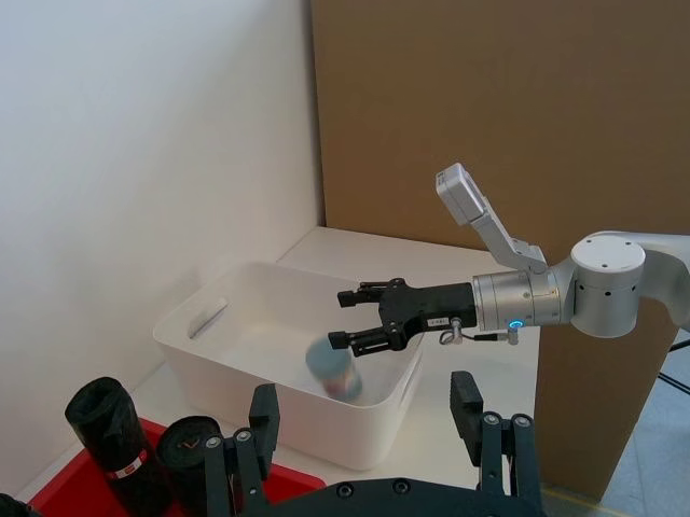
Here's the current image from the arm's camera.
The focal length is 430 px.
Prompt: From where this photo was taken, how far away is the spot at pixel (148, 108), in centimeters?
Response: 52.3

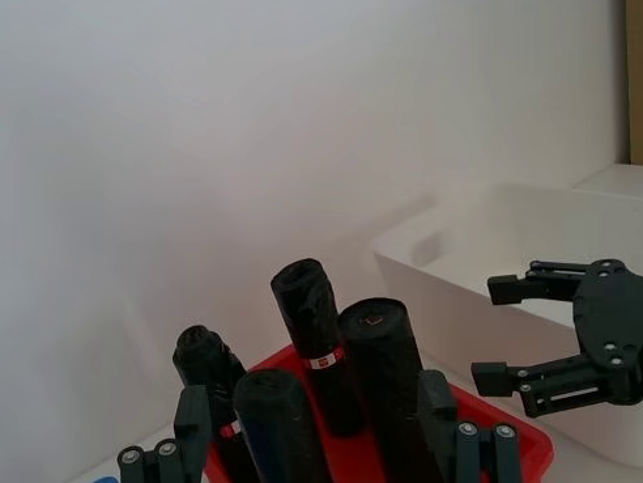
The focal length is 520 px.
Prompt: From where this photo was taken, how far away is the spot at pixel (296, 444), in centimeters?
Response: 28.2

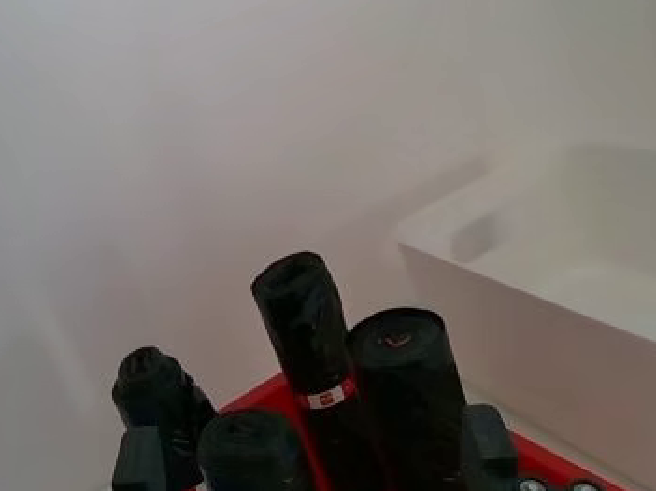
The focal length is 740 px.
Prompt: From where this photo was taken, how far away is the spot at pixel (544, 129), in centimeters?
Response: 70.1

